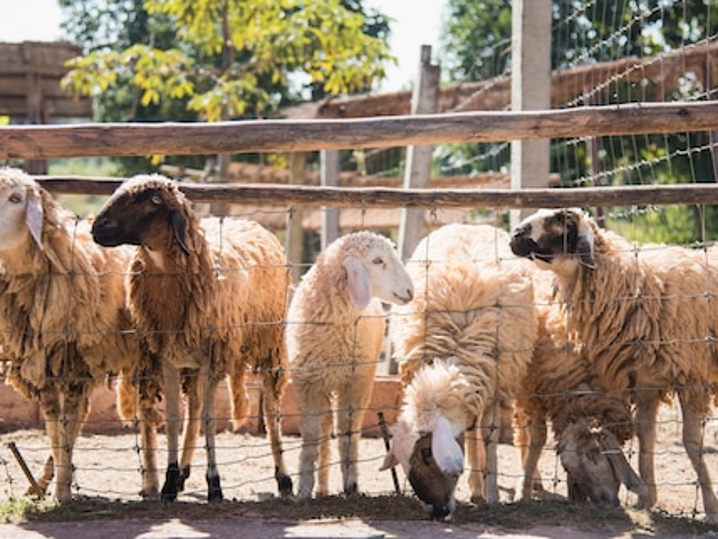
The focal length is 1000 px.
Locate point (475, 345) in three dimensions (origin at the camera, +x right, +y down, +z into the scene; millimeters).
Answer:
(666, 431, 5730)

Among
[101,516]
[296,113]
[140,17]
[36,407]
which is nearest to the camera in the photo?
[101,516]

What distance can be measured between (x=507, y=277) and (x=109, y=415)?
137 inches

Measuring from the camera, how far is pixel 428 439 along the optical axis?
5291 millimetres

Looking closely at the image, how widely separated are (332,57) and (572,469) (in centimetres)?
878

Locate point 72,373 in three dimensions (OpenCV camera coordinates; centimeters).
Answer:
(-157, 57, 548)

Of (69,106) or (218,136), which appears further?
(69,106)

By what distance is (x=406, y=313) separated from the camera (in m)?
6.04

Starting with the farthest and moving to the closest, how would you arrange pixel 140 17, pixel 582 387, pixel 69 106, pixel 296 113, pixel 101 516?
pixel 140 17, pixel 69 106, pixel 296 113, pixel 582 387, pixel 101 516

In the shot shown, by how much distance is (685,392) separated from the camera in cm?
576

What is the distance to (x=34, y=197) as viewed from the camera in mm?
5140

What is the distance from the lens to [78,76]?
13951 millimetres

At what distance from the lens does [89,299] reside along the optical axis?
5.43 metres

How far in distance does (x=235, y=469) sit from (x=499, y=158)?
16.4m

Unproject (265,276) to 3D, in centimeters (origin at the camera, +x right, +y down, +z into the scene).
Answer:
(-58, 4, 627)

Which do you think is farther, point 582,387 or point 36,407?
point 36,407

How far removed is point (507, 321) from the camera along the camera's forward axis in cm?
586

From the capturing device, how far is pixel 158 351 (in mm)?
5584

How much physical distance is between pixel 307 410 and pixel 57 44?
1164 centimetres

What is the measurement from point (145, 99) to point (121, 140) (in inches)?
327

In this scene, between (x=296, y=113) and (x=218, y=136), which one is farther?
(x=296, y=113)

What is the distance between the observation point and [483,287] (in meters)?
5.94

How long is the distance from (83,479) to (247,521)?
78.9 inches
